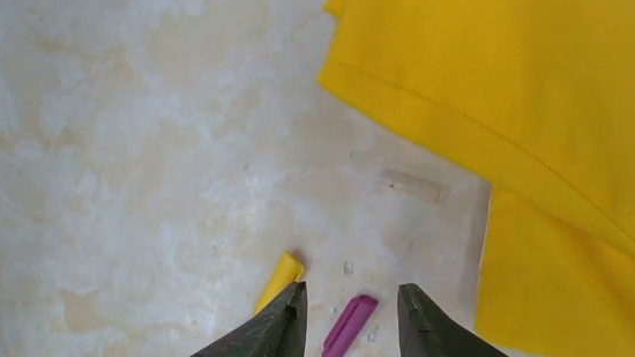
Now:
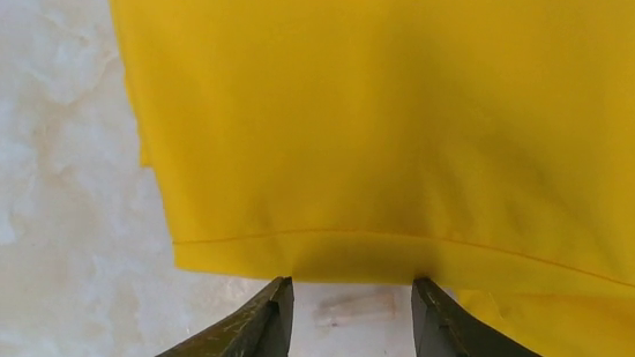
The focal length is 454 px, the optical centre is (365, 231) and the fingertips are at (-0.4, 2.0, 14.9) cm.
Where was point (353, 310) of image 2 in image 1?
[409, 183]
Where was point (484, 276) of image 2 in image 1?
[521, 184]
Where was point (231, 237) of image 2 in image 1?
[375, 75]
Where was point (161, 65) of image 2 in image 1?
out of view
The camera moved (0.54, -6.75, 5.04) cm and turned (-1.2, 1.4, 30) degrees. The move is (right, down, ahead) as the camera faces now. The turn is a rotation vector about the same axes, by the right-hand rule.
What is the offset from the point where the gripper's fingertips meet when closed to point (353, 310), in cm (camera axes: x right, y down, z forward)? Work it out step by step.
Match in image 1: (409, 183)
Lens distortion: small
With the camera's turn undone = (409, 183) rotated by (1.2, -1.4, -30) degrees = (366, 161)
Disparity in y = 161 - 310 = -149 px
Pixels from centre = 161 - 231 = -70 px
Depth = (focal length × move down - pixels from centre × move ahead) / disparity = (454 × (-6.75) - (-70) × 5.04) / (-149) = (-3064.5 - (-352.8)) / (-149) = -2711.7 / (-149) = 18.2 cm
Right of the camera = (x - centre x) × depth / focal length = (353 - 365) × 18.2 / 454 = -0.5 cm
Down from the camera = (y - centre y) × depth / focal length = (310 - 231) × 18.2 / 454 = 3.2 cm
From the fingertips = (right, down, depth) - fingertips = (-0.5, 3.2, 18.2) - (-0.4, 2.0, 14.9) = (-0.1, 1.2, 3.3) cm
Between the fingers? no
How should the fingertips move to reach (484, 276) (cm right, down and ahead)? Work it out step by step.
Match in image 1: (521, 184)
Lens distortion: small
With the camera's turn undone = (521, 184) rotated by (1.2, -1.4, -30) degrees = (463, 106)
Disparity in y = 106 - 276 = -170 px
Pixels from centre = 106 - 231 = -125 px
Depth = (focal length × move down - pixels from centre × move ahead) / disparity = (454 × (-6.75) - (-125) × 5.04) / (-170) = (-3064.5 - (-630)) / (-170) = -2434.5 / (-170) = 14.3 cm
Right of the camera = (x - centre x) × depth / focal length = (484 - 365) × 14.3 / 454 = 3.7 cm
Down from the camera = (y - centre y) × depth / focal length = (276 - 231) × 14.3 / 454 = 1.4 cm
From the fingertips = (right, down, depth) - fingertips = (3.7, 1.4, 14.3) - (-0.4, 2.0, 14.9) = (4.1, -0.6, -0.6) cm
Between the fingers? maybe
